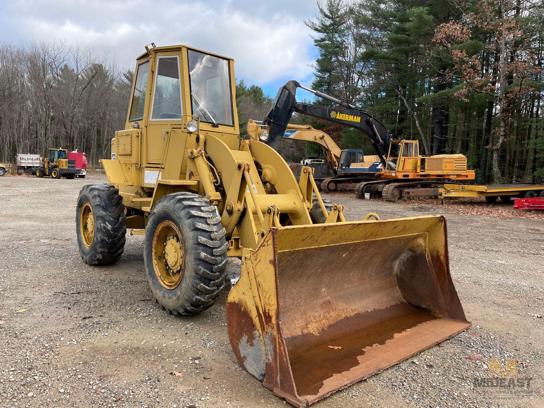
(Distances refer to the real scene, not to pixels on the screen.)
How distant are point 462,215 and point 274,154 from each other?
10676 millimetres

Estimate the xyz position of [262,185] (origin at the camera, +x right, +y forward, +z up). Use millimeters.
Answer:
(-113, 4656, 218)

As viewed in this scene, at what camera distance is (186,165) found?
466 cm

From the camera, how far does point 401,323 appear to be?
3811 mm

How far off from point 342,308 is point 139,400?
6.37 ft

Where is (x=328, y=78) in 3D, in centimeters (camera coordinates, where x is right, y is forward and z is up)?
(464, 3234, 1020)

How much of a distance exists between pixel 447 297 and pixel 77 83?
44.5m

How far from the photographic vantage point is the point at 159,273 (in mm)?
4156

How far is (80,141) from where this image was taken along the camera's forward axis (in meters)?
41.7

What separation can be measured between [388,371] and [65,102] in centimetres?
4382

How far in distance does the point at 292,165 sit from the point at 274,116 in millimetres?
10041

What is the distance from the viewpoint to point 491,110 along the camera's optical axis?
1065 inches

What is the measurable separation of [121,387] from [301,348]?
1.36 metres

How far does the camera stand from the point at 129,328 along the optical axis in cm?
374

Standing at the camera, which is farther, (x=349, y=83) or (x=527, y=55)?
(x=349, y=83)

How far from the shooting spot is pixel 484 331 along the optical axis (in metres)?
3.86

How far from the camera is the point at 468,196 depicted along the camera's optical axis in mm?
16625

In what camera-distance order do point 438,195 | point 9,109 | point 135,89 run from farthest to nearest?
point 9,109, point 438,195, point 135,89

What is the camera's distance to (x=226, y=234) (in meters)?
4.24

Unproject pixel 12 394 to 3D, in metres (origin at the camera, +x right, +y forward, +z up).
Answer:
(-1.70, 2.61, -1.25)

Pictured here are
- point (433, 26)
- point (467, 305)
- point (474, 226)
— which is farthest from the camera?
point (433, 26)

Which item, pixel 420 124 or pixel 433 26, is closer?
pixel 433 26

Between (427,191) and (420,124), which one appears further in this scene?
(420,124)
